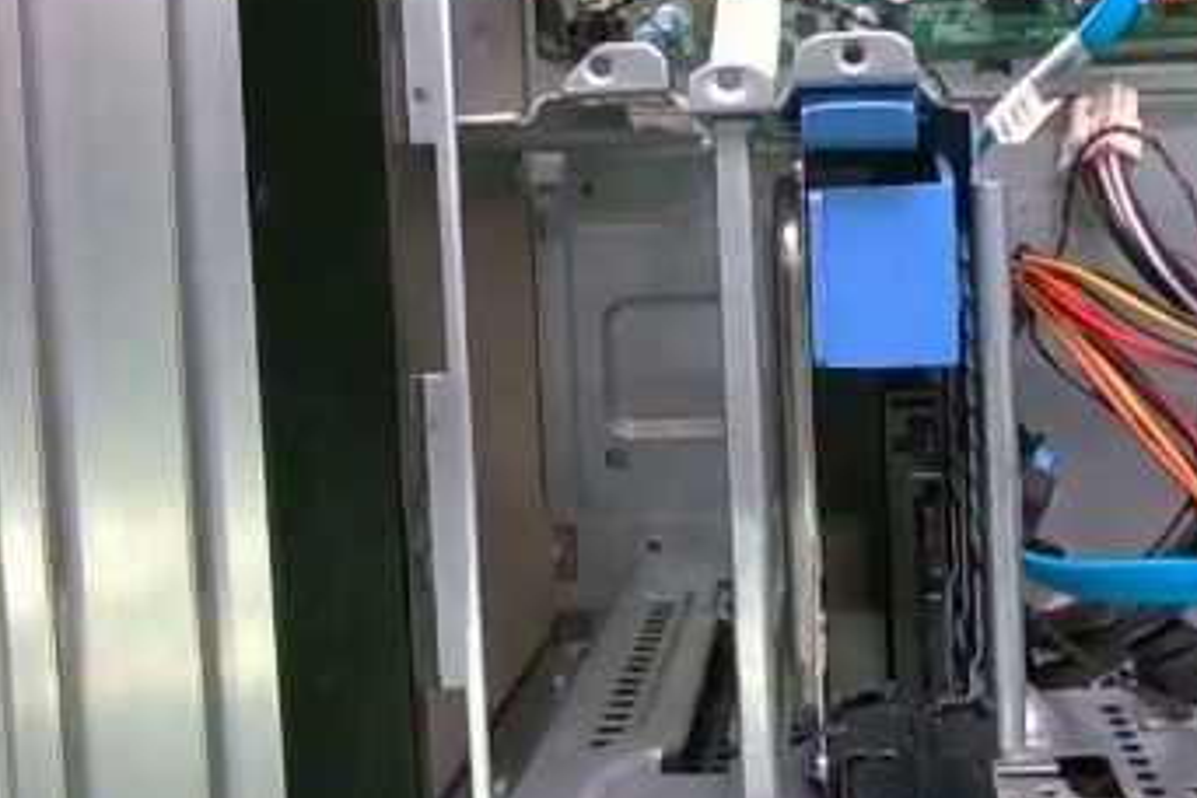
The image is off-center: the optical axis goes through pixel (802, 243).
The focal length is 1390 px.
Could you estimate the x, y, z coordinates of the blue plastic latch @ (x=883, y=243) relative to the camera? I'd like them in inches, and the axes are x right, y down, z forward.
[0.5, 0.0, 7.8]
